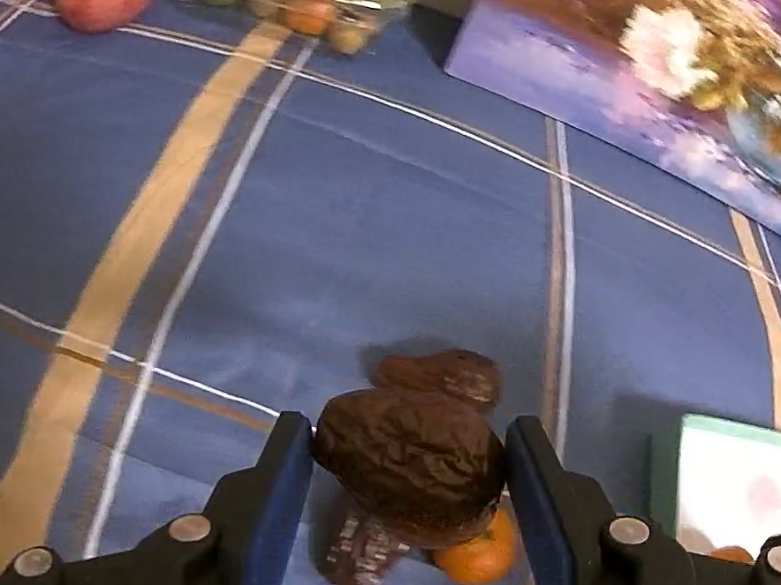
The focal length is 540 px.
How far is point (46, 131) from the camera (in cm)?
26.2
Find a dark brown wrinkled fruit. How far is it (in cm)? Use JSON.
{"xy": [420, 461], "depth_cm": 10.7}
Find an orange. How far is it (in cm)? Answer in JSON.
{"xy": [483, 559], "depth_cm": 19.8}
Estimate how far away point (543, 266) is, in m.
0.321
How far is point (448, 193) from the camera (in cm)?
32.7
